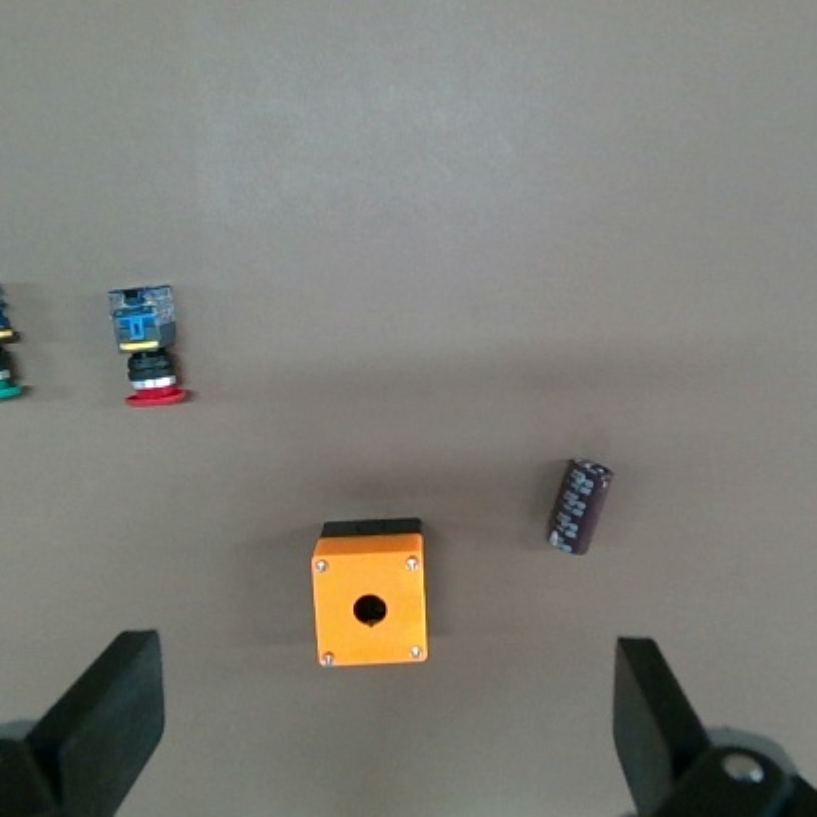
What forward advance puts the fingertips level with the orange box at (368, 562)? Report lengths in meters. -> 0.329 meters
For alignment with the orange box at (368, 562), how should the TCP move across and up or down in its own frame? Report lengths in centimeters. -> left: 3.7 centimeters, then down: 10.1 centimeters
